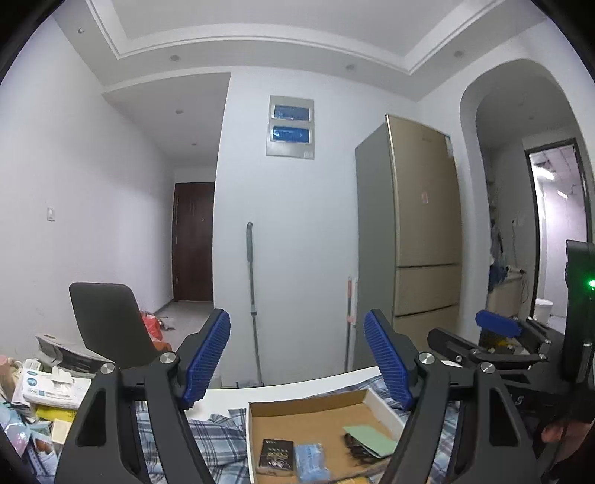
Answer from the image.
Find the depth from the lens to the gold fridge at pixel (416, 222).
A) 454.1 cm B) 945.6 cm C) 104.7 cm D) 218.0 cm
C) 104.7 cm
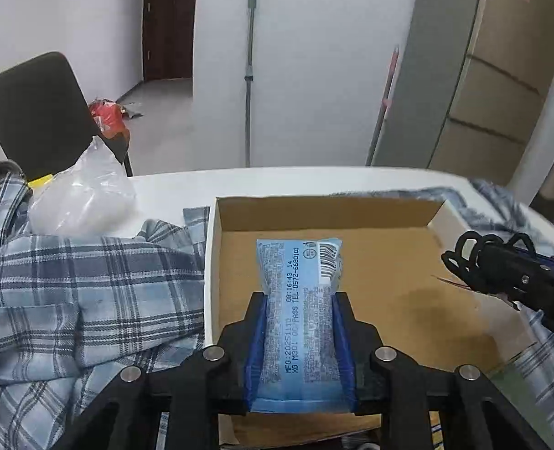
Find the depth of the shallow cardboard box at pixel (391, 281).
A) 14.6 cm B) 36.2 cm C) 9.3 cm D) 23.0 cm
D) 23.0 cm
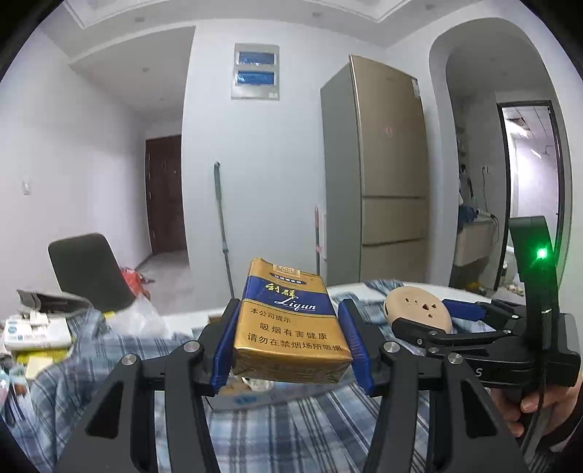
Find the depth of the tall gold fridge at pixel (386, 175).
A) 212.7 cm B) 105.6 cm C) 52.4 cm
B) 105.6 cm
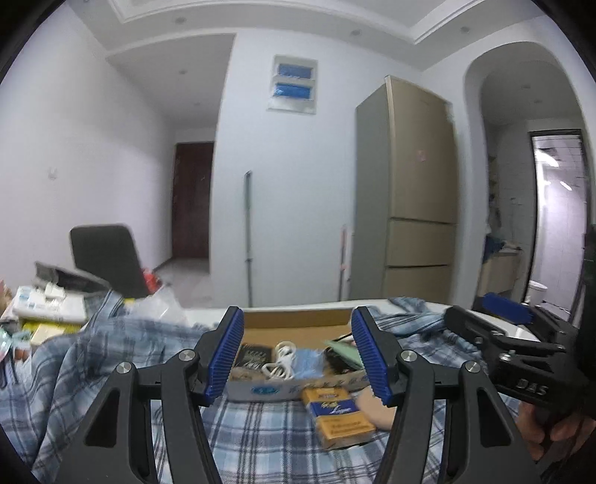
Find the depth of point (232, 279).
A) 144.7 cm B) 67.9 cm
A) 144.7 cm
